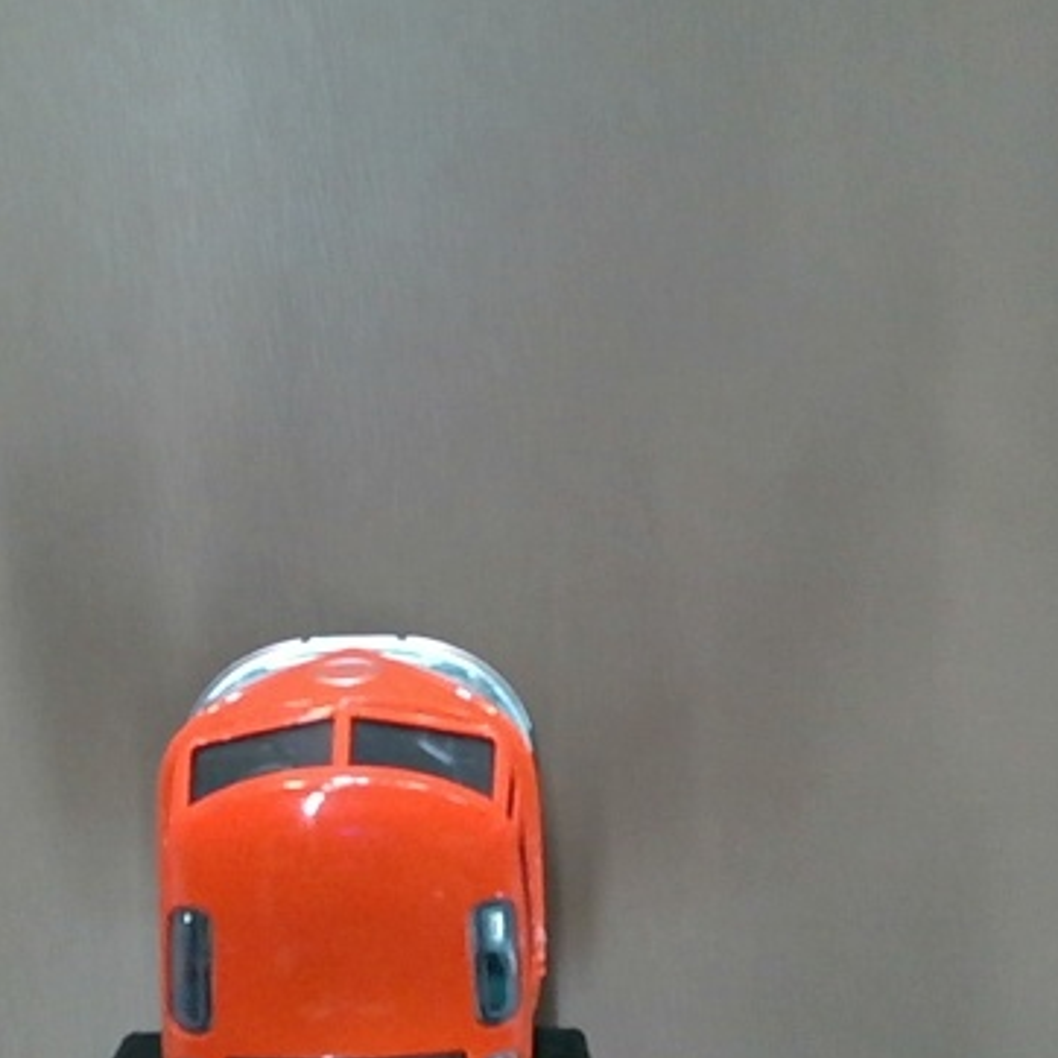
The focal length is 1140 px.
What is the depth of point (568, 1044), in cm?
15.1
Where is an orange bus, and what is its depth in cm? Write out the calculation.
Location: (349, 802)
Opposite edges: (165, 993), (539, 993)
Size in pixels = 539 - 165 = 374 px
Physical size ~ 4.3 cm
Depth = focal length * physical size / size in pixels = 1140 * 4.3 / 374 = 13.1 cm
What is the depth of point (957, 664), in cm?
17.3
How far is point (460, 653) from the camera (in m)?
0.167
